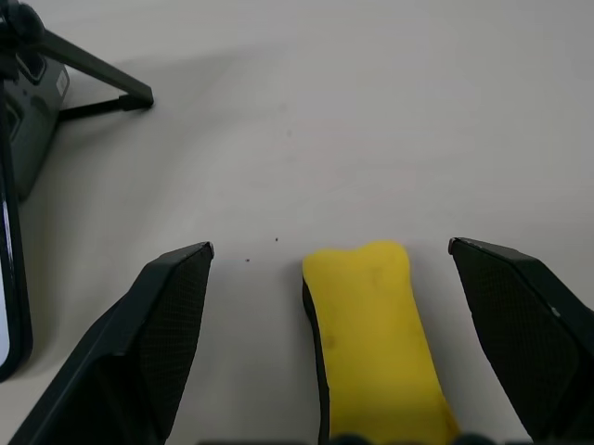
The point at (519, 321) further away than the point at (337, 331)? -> no
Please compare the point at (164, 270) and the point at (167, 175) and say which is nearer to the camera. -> the point at (164, 270)
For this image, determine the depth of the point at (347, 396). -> about 0.092 m
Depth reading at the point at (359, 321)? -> about 0.104 m
